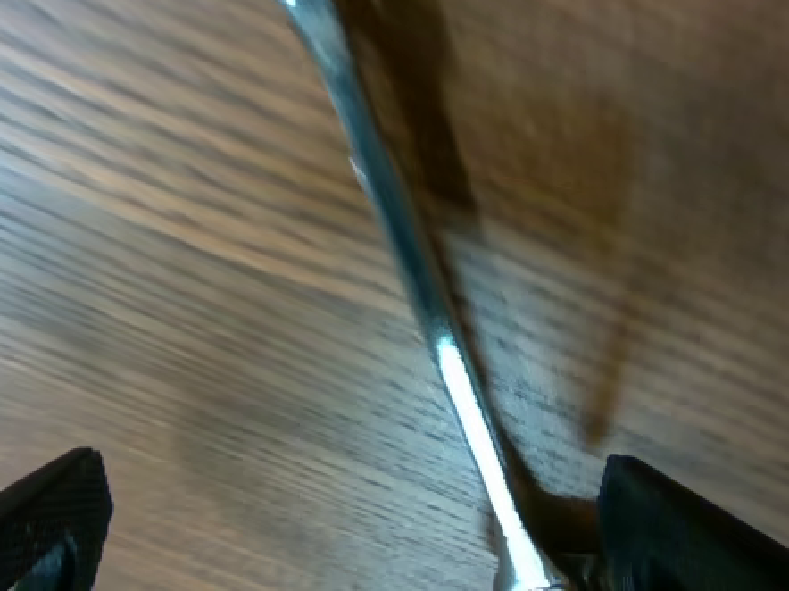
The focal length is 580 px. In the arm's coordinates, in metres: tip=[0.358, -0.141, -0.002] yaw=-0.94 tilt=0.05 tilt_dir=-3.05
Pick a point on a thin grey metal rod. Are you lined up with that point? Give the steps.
Thin grey metal rod: pixel (370, 168)
Spot straight below the gripper: (352, 428)
Gap right in the image ≈ 0.003 m
Gap up in the image ≈ 0.050 m
Image right, in the arm's axes = (cos(yaw), sin(yaw)) = (cos(-0.94), sin(-0.94)) = (0.590, -0.808)
Image up, in the arm's axes = (-sin(yaw), cos(yaw)) = (0.808, 0.590)
Move = gap right × image right + gap up × image up = 0.003 × (0.590, -0.808) + 0.050 × (0.808, 0.590) = (0.042, 0.027) m
Target = tip + move = (0.358, -0.141) + (0.042, 0.027) = (0.400, -0.114) m
Length of the move = √(0.042² + 0.027²) = 0.050 m
Lined up (within 0.02 m)? 0.050 ≥ 0.02, so no
